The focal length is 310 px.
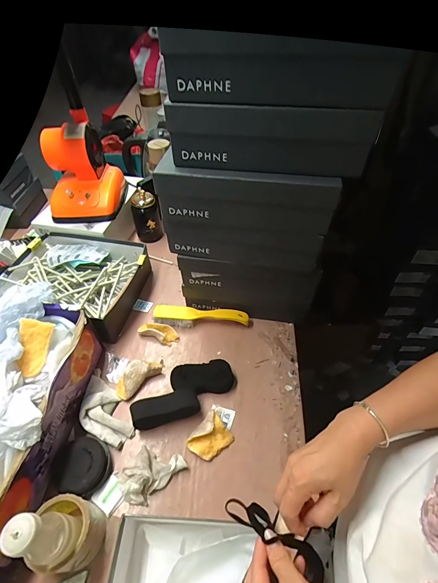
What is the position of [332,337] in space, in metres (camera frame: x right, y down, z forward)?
(0.448, 0.182, 1.220)

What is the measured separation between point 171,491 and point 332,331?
2.784ft

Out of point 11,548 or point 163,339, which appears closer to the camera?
point 11,548

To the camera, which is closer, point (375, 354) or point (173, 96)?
point (173, 96)

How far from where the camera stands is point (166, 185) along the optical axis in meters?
0.512

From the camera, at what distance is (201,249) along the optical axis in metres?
0.618

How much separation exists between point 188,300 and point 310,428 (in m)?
0.999

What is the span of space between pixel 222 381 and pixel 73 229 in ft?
1.881

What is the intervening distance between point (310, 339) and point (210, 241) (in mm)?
804

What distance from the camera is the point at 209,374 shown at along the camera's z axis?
2.130 feet

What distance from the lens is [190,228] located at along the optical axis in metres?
0.569

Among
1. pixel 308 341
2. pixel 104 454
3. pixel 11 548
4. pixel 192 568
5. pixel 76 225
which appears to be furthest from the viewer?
pixel 308 341

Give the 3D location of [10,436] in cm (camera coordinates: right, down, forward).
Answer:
(-29.8, 20.7, 44.2)

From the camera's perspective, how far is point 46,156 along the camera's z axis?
80.6 centimetres

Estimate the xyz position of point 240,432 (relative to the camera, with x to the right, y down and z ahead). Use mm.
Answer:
(41, 272, 597)

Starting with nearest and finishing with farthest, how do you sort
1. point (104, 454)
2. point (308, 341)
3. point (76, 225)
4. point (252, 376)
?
point (104, 454)
point (252, 376)
point (76, 225)
point (308, 341)

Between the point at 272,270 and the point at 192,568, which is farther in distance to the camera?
the point at 272,270

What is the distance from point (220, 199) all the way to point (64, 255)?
19.50 inches

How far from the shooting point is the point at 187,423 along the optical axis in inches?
24.09

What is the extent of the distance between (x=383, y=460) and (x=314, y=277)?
33.3cm

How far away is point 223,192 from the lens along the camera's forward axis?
1.610 ft

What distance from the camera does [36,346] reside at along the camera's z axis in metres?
0.576

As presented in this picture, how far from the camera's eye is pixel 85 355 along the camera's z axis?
0.623 metres
